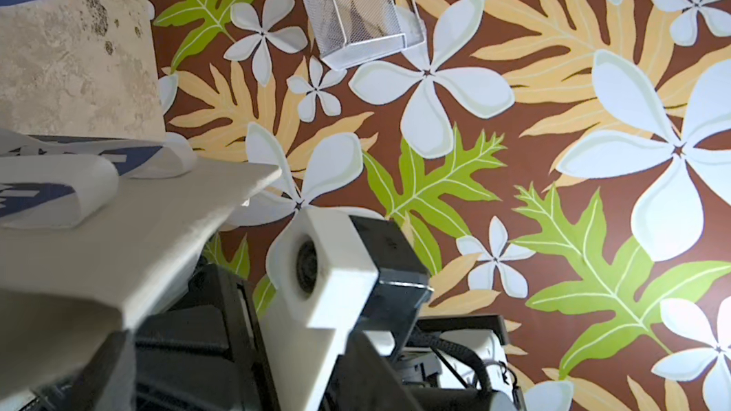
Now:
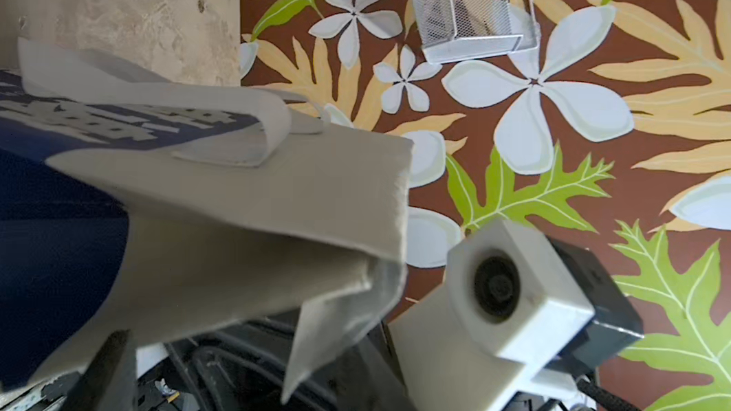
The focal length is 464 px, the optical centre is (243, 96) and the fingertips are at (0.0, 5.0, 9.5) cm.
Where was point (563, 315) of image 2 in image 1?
[354, 281]
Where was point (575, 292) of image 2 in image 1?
[363, 259]
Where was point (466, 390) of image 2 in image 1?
[305, 362]
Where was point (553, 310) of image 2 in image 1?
[341, 278]
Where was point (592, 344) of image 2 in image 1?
[389, 302]
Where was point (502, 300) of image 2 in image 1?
[313, 277]
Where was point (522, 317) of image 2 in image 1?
[319, 290]
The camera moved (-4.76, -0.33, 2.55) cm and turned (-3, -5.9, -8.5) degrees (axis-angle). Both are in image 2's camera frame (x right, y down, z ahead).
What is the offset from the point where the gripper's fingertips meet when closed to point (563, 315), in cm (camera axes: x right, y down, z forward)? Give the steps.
In image 1: (354, 281)
Lens distortion: small
With the camera's turn undone = (354, 281) rotated by (3, 5.9, 8.5) degrees = (376, 276)
Shift in x = 376 - 563 = -187 px
Pixels from centre = 376 - 243 = 133 px
Depth = (focal length * move right - pixels from centre * move ahead) / shift = (464 * (-4.76) - 133 * 2.55) / (-187) = (-2208.64 - 339.15) / (-187) = -2547.79 / (-187) = 13.6 cm
Right of the camera ~ 9.4 cm
Down from the camera ~ 6.0 cm
Offset = (right, down, depth) - fingertips = (9.4, 6.0, 13.6) - (0.0, 5.0, 9.5) = (9.4, 1.0, 4.1) cm
Is that point where the fingertips would close? no
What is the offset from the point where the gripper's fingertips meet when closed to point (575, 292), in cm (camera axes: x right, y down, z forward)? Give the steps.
In image 1: (363, 259)
Lens distortion: small
With the camera's turn undone = (363, 259) rotated by (3, 5.9, 8.5) degrees = (388, 256)
Shift in x = 388 - 575 = -187 px
Pixels from centre = 388 - 243 = 145 px
Depth = (focal length * move right - pixels from centre * move ahead) / shift = (464 * (-4.76) - 145 * 2.55) / (-187) = (-2208.64 - 369.75) / (-187) = -2578.39 / (-187) = 13.8 cm
Right of the camera ~ 9.9 cm
Down from the camera ~ 5.5 cm
Offset = (right, down, depth) - fingertips = (9.9, 5.5, 13.8) - (0.0, 5.0, 9.5) = (9.9, 0.5, 4.3) cm
Is that point where the fingertips would close? no
